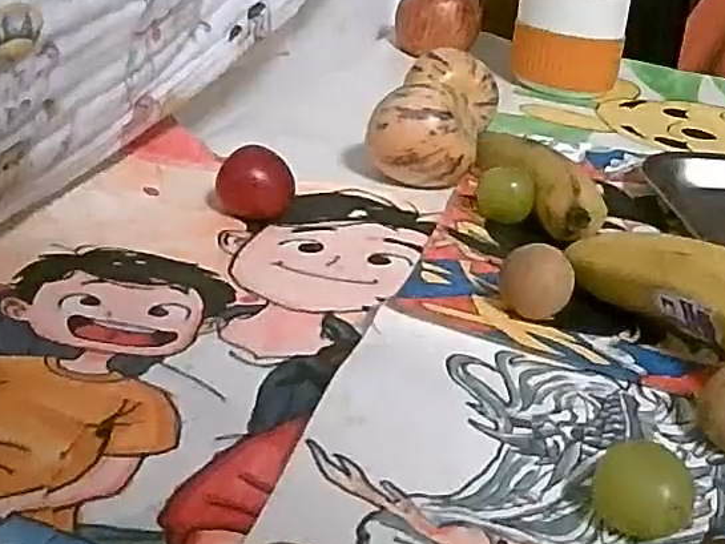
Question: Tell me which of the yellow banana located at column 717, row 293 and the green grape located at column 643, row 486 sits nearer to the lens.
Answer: green grape

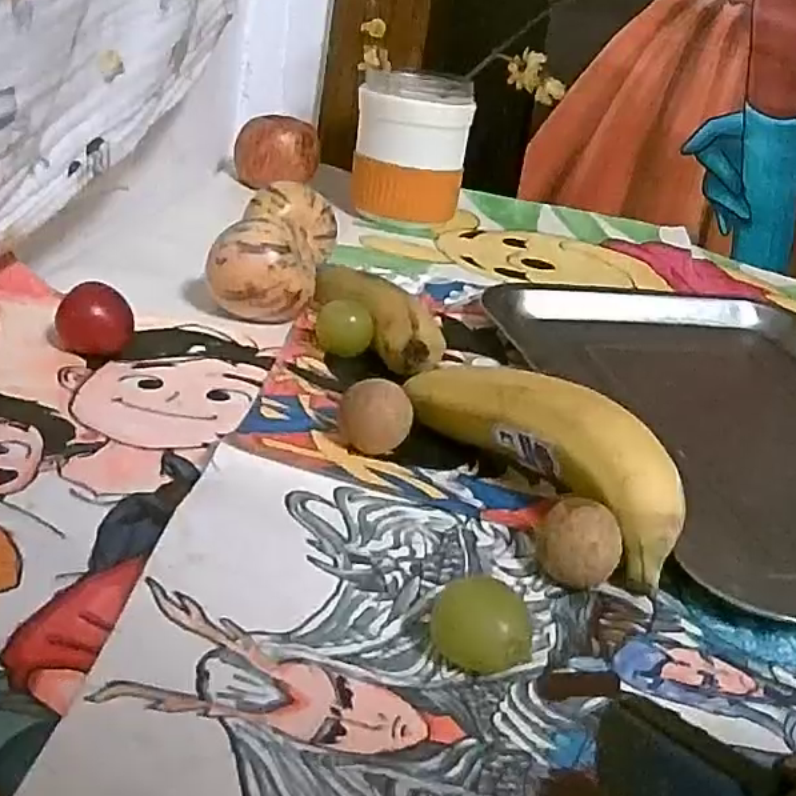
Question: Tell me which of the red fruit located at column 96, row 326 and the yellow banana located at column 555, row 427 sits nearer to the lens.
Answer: yellow banana

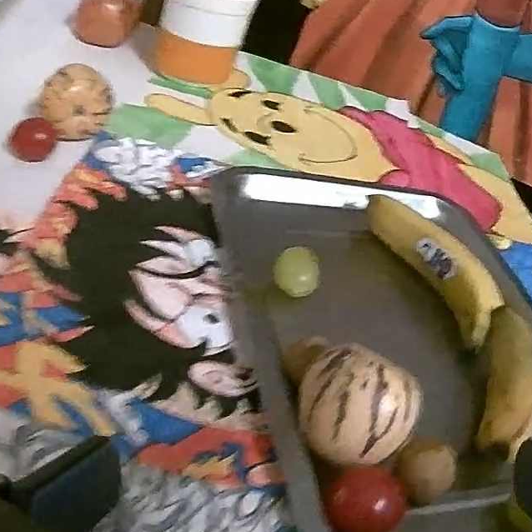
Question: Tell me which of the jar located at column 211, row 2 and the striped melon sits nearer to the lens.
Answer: striped melon

